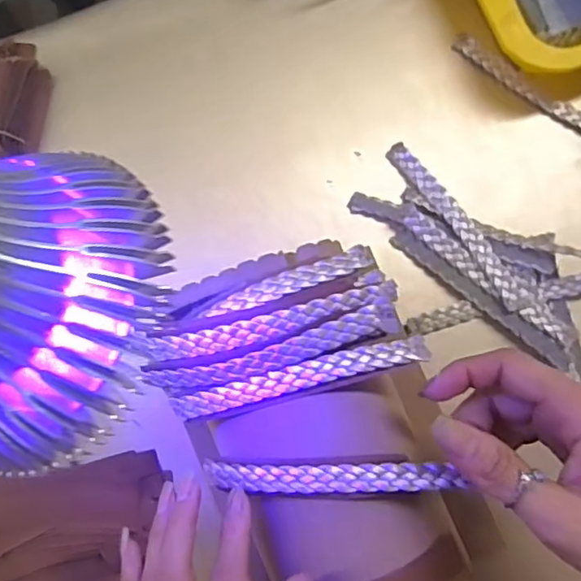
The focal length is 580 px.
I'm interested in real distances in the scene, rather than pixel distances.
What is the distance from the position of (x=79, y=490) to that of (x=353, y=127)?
320 millimetres

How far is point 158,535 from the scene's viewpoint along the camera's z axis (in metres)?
0.274

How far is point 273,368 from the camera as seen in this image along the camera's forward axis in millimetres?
286

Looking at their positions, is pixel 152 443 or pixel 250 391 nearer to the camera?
pixel 250 391

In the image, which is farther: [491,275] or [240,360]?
[491,275]

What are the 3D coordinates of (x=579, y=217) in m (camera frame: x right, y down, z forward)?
(0.190, -0.048, 0.432)

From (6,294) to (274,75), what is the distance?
0.370 m

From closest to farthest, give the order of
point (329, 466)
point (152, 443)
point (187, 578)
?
point (187, 578) → point (329, 466) → point (152, 443)

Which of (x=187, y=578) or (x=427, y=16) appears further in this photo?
(x=427, y=16)

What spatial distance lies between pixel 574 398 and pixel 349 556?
0.120 meters

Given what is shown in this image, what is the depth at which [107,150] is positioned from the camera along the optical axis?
1.387 ft

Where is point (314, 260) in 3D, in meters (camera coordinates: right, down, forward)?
(0.011, -0.015, 0.306)

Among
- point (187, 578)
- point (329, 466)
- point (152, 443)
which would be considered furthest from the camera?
point (152, 443)

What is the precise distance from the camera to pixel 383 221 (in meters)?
0.421

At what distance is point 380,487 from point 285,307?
0.313 feet

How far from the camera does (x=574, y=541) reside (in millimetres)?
252

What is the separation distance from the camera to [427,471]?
11.20 inches

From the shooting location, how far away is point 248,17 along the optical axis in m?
0.453

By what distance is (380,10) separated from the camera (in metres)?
0.451

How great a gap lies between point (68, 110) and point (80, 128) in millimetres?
18

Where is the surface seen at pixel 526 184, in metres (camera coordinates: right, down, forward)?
(0.157, -0.072, 0.435)

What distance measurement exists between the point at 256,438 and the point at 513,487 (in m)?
0.145

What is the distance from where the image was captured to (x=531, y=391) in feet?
0.901
